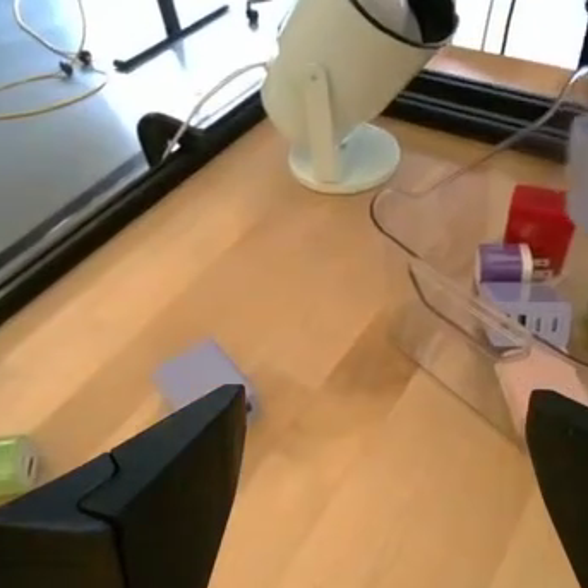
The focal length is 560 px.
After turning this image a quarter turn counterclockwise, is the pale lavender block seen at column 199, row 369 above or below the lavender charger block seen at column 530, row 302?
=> Below.
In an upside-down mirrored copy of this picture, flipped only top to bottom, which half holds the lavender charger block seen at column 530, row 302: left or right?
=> Right.
